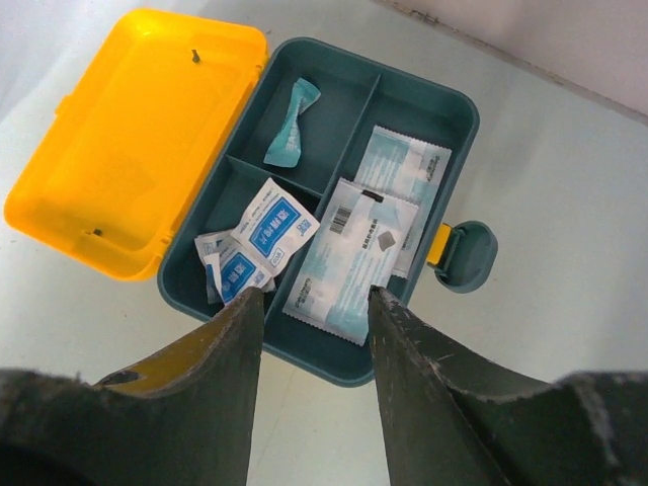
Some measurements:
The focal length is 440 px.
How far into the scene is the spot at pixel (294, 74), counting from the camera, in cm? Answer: 33.7 cm.
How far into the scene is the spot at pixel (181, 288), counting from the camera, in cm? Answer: 28.9 cm.
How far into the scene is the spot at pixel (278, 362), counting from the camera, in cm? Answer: 38.8 cm.
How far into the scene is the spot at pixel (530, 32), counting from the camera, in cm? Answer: 42.6 cm.
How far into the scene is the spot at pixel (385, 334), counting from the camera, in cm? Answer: 11.0 cm.
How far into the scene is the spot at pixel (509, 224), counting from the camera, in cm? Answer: 41.6 cm.
